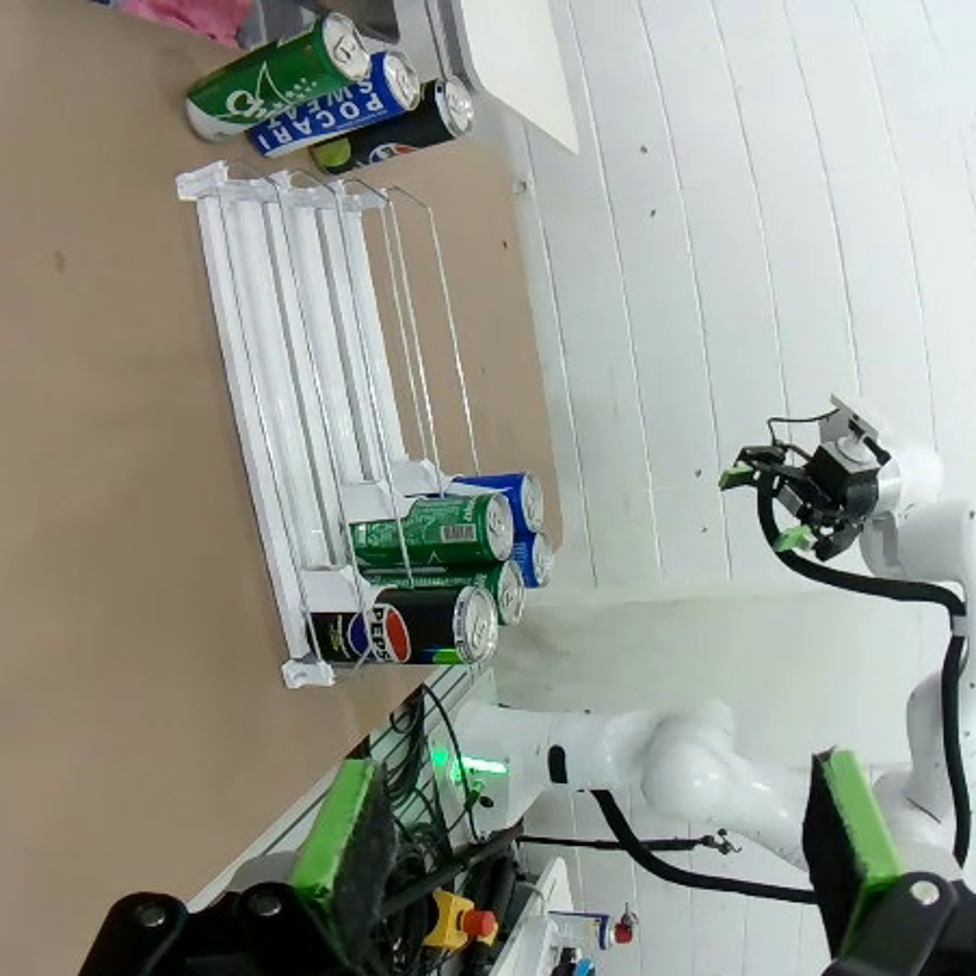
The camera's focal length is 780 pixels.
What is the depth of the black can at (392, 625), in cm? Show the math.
Actual size ≈ 13.6 cm
Edge pixels: (312, 625), (496, 625)
Size in pixels = 496 − 312 = 184 px
Depth = focal length × actual size ÷ size in pixels = 780 × 13.6 ÷ 184 = 57.7 cm
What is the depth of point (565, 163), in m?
1.907
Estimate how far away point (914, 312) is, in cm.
163.9
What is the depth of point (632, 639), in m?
2.104
